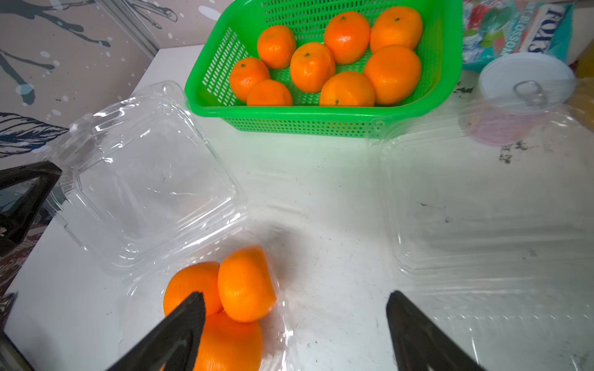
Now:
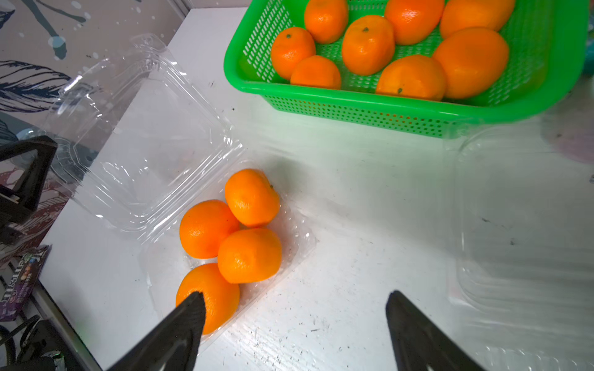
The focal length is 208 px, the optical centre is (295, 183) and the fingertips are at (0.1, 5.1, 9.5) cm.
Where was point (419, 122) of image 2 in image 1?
[355, 127]
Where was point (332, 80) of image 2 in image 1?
[283, 99]
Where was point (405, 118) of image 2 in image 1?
[344, 124]
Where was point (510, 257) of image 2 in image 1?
[445, 233]
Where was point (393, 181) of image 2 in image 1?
[344, 181]
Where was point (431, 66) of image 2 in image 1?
[358, 79]
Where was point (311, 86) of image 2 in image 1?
[265, 105]
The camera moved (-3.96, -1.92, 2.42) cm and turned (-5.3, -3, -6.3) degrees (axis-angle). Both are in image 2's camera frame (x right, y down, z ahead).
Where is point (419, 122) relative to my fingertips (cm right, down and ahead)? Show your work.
Same point in image 1: (355, 127)
Lens distortion: small
Without the rotation = (355, 127) rotated by (5.3, 3, 6.3) degrees = (376, 113)
Shift in x = 376 - 419 = -43 px
Pixels from centre = 376 - 295 = 81 px
Depth = (focal length * move right - pixels from centre * move ahead) / shift = (208 * (-3.96) - 81 * 2.42) / (-43) = (-823.68 - 196.02) / (-43) = -1019.7 / (-43) = 23.7 cm
Right of the camera ~ 14.1 cm
Down from the camera ~ -6.4 cm
Offset = (right, down, depth) - fingertips = (14.1, -6.4, 23.7) - (0.1, 5.1, 9.5) = (14.0, -11.5, 14.2) cm
Between the fingers? no
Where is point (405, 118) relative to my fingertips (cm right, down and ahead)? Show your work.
Same point in image 1: (344, 124)
Lens distortion: small
Without the rotation = (344, 124) rotated by (5.3, 3, 6.3) degrees = (365, 108)
Shift in x = 365 - 405 = -40 px
Pixels from centre = 365 - 295 = 70 px
Depth = (focal length * move right - pixels from centre * move ahead) / shift = (208 * (-3.96) - 70 * 2.42) / (-40) = (-823.68 - 169.4) / (-40) = -993.08 / (-40) = 24.8 cm
Right of the camera ~ 13.2 cm
Down from the camera ~ -7.2 cm
Offset = (right, down, depth) - fingertips = (13.2, -7.2, 24.8) - (0.1, 5.1, 9.5) = (13.1, -12.3, 15.3) cm
Between the fingers? no
